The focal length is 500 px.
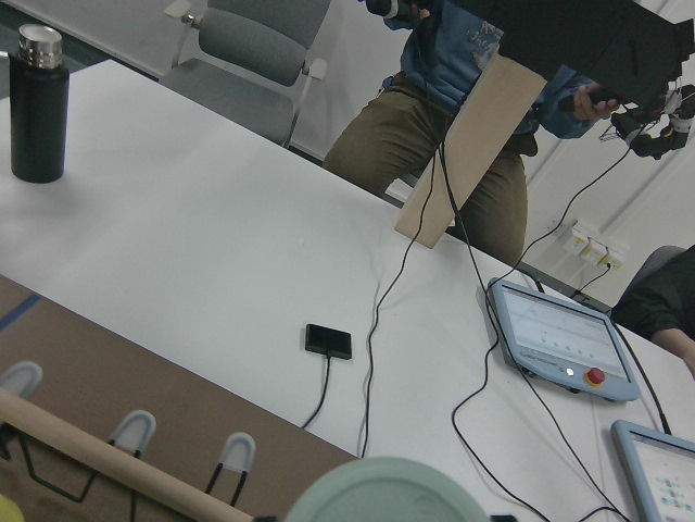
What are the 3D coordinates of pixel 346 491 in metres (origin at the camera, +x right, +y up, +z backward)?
(0.000, -0.080, -0.177)

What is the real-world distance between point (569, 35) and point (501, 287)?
1.560 feet

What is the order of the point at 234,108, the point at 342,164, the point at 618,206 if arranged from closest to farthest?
the point at 342,164 < the point at 234,108 < the point at 618,206

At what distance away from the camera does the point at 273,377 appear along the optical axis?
68.9 cm

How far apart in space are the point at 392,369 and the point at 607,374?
461 mm

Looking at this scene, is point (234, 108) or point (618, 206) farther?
point (618, 206)

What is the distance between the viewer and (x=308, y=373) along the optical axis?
2.364 feet

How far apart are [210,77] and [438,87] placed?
40.89 inches

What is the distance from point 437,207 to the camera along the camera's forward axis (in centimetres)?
102.5

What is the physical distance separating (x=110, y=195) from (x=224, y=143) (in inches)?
12.14

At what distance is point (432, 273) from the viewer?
1.021 m

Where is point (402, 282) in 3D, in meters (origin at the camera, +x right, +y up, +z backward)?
(0.105, -0.037, -0.961)

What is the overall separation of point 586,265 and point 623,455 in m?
1.865

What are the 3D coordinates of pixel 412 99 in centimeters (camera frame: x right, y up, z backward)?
(16.7, 42.3, -130.4)

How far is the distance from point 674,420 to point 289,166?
93.9 centimetres

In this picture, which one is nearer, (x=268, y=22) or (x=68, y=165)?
(x=68, y=165)

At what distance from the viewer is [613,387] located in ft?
3.073

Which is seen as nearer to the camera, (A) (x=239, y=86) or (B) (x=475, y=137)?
(B) (x=475, y=137)

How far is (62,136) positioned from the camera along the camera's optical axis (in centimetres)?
74.7

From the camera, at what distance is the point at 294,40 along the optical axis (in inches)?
79.83

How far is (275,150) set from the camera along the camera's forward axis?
3.660 feet

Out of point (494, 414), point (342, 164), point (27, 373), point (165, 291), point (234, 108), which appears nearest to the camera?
point (27, 373)

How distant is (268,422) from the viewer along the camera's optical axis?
1.708 ft
